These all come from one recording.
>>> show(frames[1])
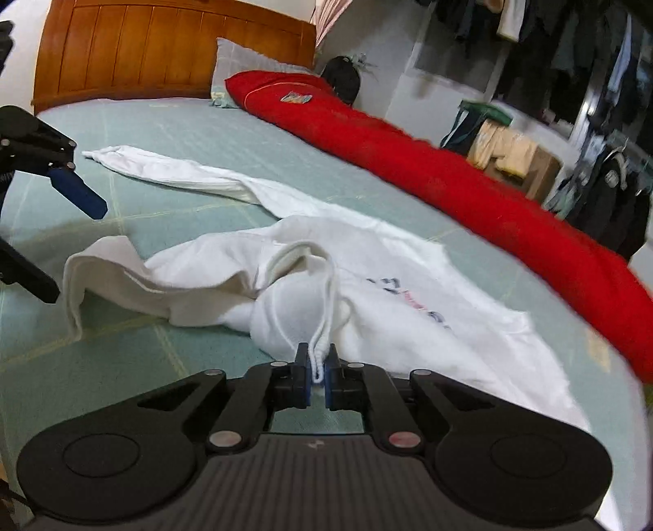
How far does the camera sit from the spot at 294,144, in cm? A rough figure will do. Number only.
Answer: 83
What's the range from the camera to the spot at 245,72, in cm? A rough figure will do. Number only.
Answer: 113
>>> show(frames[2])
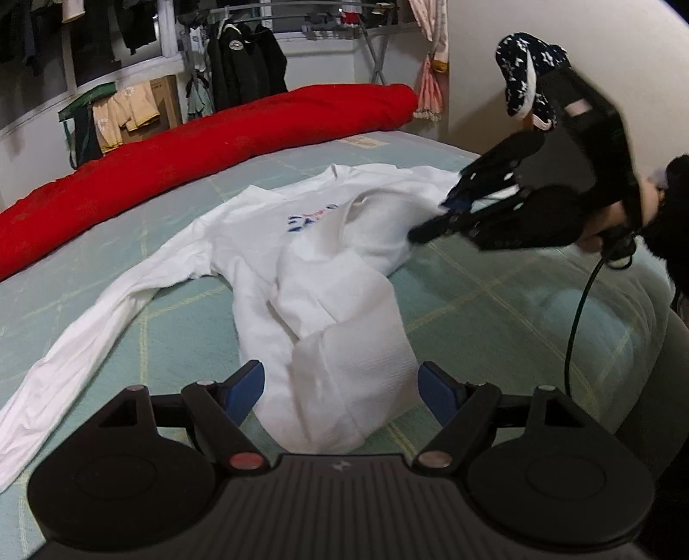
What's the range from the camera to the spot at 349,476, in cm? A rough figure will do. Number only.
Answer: 6
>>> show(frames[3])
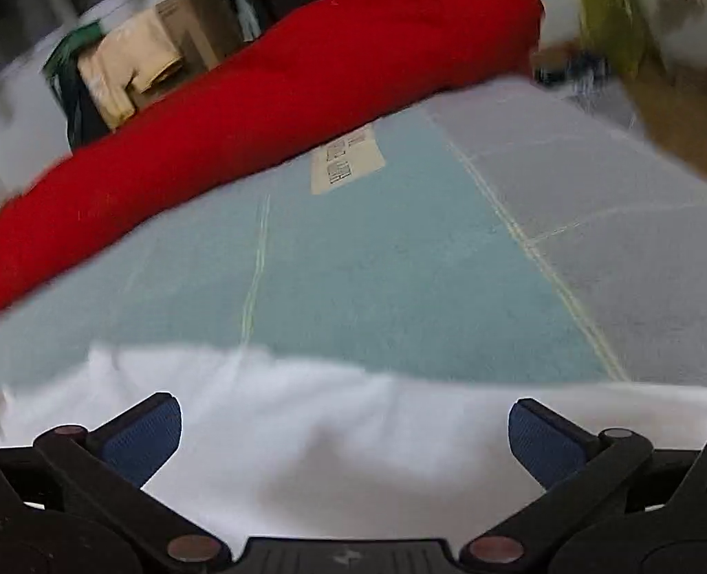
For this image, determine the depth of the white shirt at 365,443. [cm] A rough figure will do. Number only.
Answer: 22
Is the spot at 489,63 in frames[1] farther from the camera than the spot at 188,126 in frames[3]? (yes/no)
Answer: Yes
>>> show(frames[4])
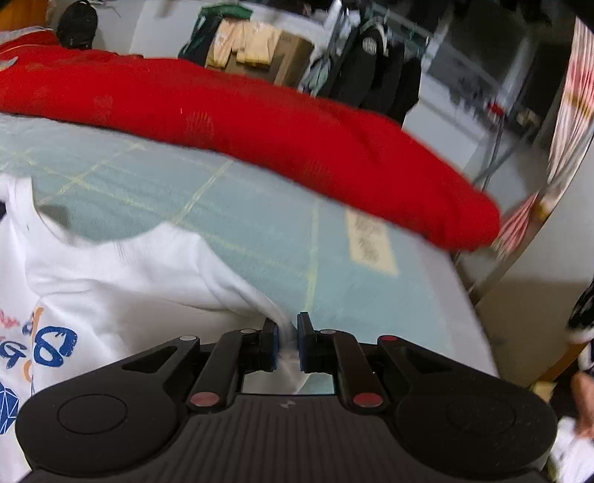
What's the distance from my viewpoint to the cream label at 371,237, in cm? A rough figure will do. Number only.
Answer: 41
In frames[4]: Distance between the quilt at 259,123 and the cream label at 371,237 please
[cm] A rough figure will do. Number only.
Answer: 25
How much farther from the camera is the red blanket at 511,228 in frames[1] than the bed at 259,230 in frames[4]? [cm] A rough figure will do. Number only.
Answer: 28
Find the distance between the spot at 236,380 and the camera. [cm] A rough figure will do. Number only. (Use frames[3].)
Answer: 29
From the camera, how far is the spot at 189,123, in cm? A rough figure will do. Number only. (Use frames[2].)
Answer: 84
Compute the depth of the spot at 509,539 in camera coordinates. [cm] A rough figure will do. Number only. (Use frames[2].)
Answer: 4
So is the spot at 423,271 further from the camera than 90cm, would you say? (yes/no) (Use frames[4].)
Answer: No
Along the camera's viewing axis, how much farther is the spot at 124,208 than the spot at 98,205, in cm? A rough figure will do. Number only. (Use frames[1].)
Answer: 13
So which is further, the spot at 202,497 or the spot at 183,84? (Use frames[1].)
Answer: spot at 183,84
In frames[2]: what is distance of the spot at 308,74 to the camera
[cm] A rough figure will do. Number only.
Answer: 222
